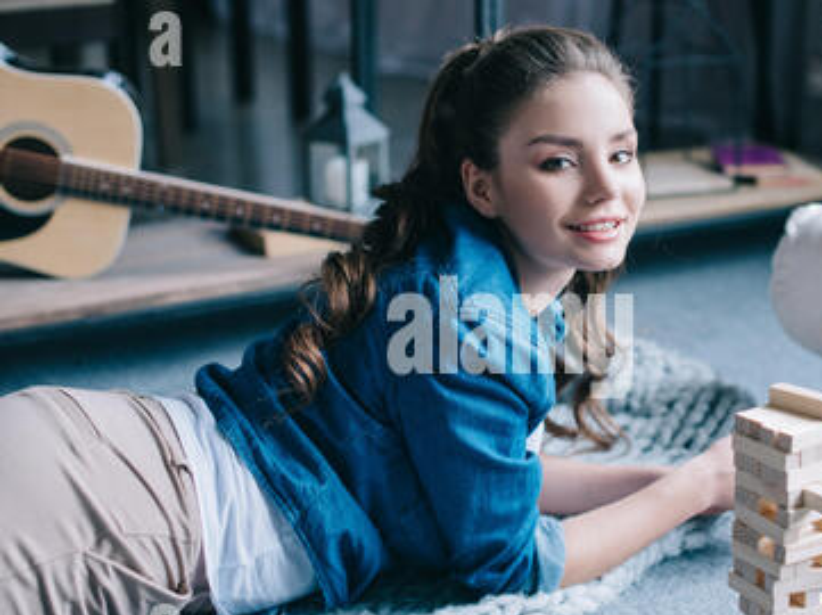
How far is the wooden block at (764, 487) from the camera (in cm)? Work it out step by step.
Opposite edges: (735, 481), (801, 497)
Physical size ≈ 4.9 cm
Apparent size = √((801 - 735)² + (497 - 481)²) = 68 px
Focal length ≈ 1200 px
Distance from the camera = focal length × physical size / apparent size = 1200 × 4.9 / 68 = 86.5 cm
